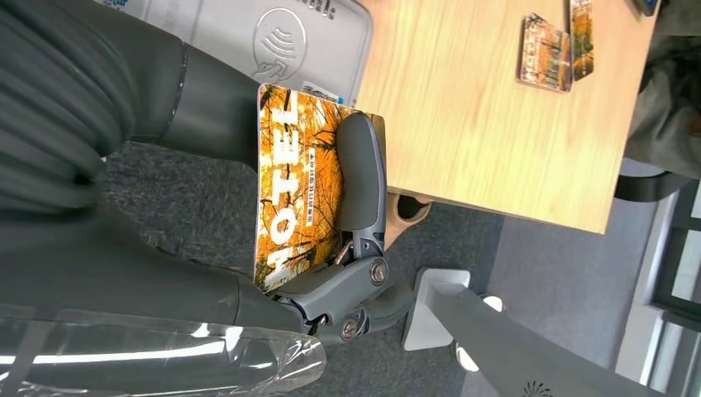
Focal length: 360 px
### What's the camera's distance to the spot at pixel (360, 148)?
It's roughly 15.0 cm from the lens.

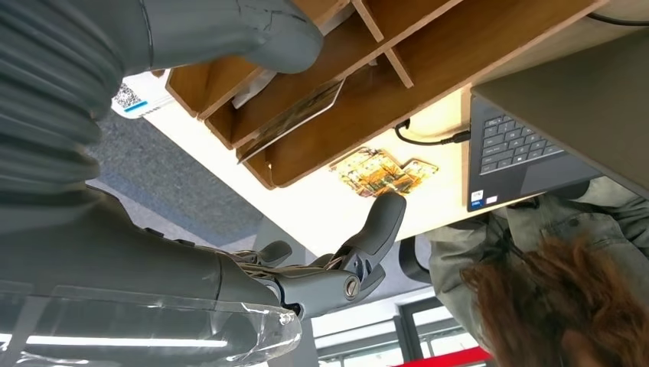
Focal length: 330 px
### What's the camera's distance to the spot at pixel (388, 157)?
It's roughly 40.4 cm from the lens.

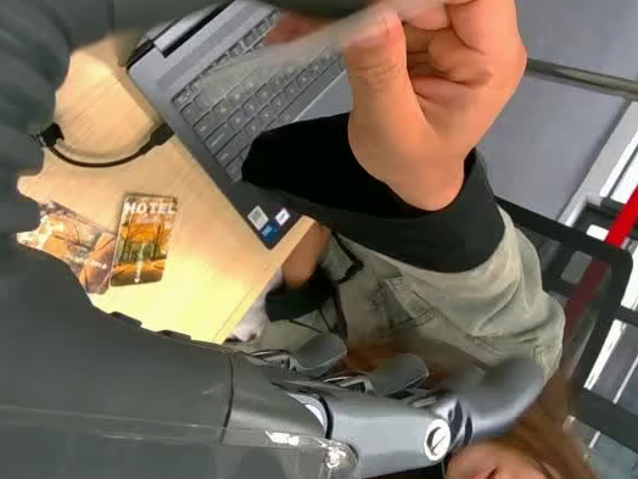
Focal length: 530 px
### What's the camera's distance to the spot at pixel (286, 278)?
It's roughly 77.1 cm from the lens.

